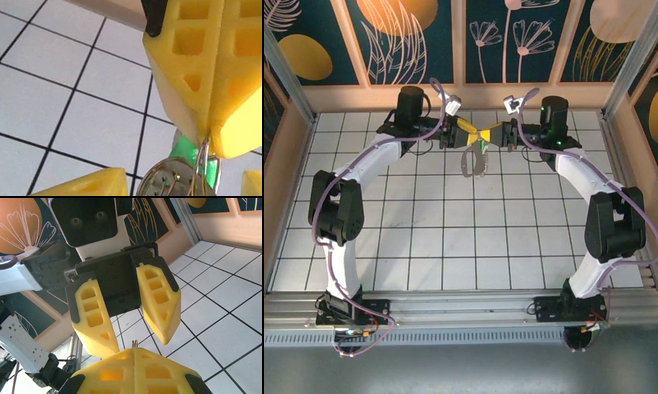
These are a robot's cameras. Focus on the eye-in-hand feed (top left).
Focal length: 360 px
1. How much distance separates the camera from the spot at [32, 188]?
38.0 cm
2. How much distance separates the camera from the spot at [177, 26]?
11.2 cm
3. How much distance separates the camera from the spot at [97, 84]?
51.1 cm
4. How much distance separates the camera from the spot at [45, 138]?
42.5 cm
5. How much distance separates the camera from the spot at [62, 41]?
54.8 cm
